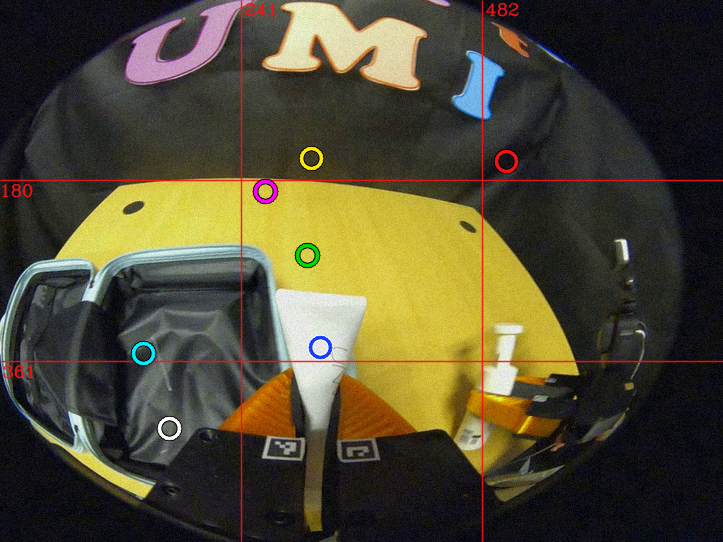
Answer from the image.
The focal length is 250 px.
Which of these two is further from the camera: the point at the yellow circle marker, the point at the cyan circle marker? the point at the yellow circle marker
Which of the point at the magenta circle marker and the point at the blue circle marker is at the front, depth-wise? the point at the blue circle marker
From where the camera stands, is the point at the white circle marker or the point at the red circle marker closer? the point at the white circle marker
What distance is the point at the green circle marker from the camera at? 38.2 cm
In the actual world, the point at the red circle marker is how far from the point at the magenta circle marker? 77.9 cm
